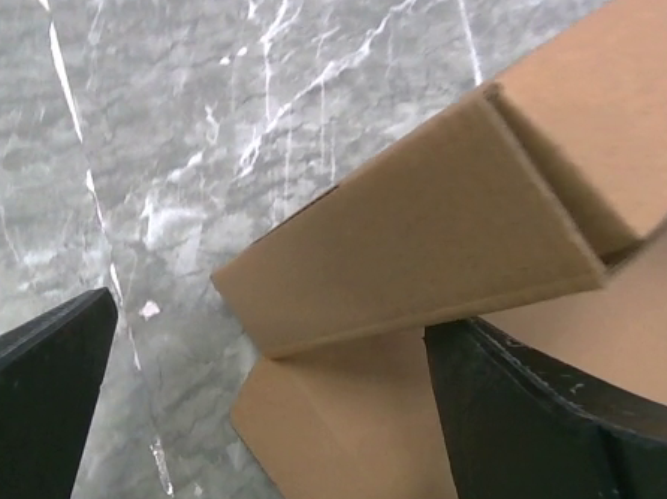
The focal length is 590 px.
The lateral correction needed for the box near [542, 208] is to the right.
